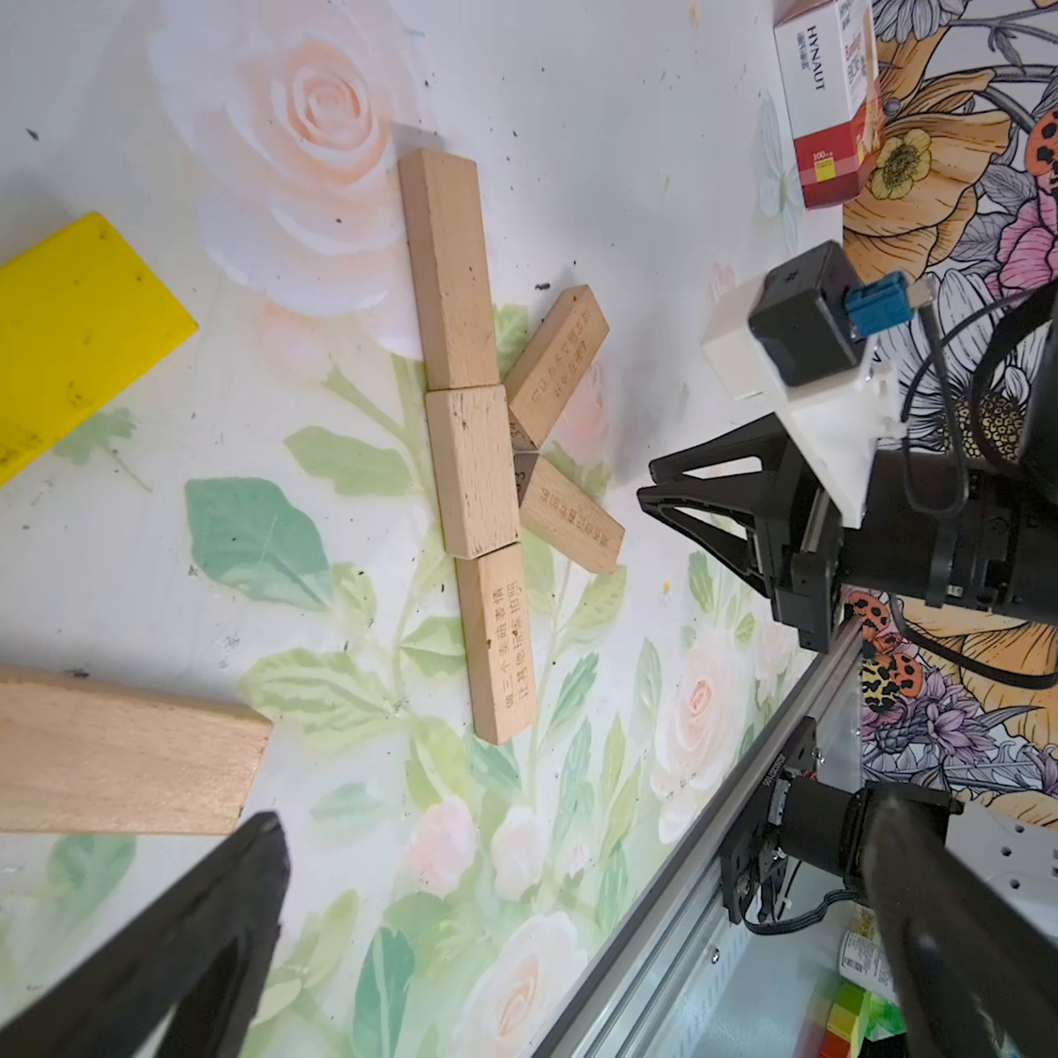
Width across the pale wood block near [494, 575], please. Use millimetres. 27 mm wide.
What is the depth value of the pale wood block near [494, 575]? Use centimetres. Approximately 23.4 cm.
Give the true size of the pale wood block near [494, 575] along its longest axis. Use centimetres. I'd say 7.4 cm.
